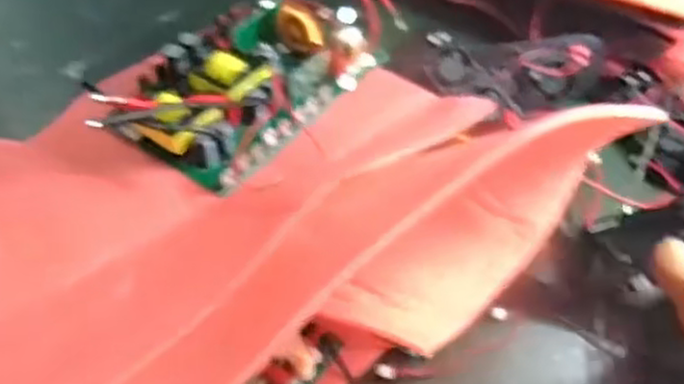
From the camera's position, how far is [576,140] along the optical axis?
498 mm

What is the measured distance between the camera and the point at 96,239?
49.7 cm

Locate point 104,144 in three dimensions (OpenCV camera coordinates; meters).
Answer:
(-0.186, -0.037, 0.575)

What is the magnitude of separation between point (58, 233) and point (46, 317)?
0.254ft

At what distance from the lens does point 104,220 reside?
20.12 inches

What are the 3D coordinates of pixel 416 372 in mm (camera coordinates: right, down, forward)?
(50, 122, 499)

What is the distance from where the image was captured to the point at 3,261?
46.0 centimetres

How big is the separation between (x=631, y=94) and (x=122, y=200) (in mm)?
433

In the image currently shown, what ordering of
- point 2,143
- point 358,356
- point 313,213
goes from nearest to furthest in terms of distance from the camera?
point 313,213 → point 358,356 → point 2,143

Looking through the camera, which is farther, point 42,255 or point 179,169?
point 179,169

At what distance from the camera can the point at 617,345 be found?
512 millimetres

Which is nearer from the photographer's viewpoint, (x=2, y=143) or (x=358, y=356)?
(x=358, y=356)

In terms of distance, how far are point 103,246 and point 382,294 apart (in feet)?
0.637

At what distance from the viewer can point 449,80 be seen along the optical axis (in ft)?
2.077

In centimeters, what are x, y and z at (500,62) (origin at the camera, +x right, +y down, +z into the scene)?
(13.6, -11.2, 65.1)

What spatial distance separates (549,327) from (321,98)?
0.245 m

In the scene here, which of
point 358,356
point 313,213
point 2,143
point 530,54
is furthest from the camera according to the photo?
point 530,54

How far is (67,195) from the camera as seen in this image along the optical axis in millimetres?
523

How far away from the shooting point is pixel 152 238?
1.645 ft

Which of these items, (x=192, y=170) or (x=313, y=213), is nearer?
(x=313, y=213)

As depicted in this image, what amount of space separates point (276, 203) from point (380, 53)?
0.738 feet

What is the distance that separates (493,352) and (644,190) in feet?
0.550

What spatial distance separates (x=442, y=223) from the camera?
48.8cm
